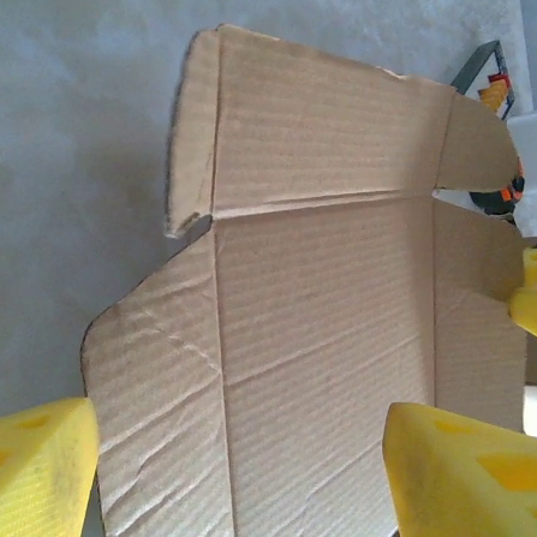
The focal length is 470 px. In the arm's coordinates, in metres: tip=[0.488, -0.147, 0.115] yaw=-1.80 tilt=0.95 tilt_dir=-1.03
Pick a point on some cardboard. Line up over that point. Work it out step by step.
Cardboard: pixel (336, 296)
Spot straight below the gripper: (148, 404)
Error right in the image ≈ 0.078 m
Error up in the image ≈ 0.030 m
Image right, in the arm's axes = (cos(yaw), sin(yaw)) = (cos(-1.80), sin(-1.80)) = (-0.227, -0.974)
Image up, in the arm's axes = (-sin(yaw), cos(yaw)) = (0.974, -0.227)
Move = error right × image right + error up × image up = 0.078 × (-0.227, -0.974) + 0.030 × (0.974, -0.227) = (0.012, -0.083) m
New position = tip + move = (0.488, -0.147) + (0.012, -0.083) = (0.500, -0.230) m
Distance to move = √(0.012² + (-0.083)²) = 0.084 m
Lined up before the move (within 0.02 m)? 0.084 ≥ 0.02, so no
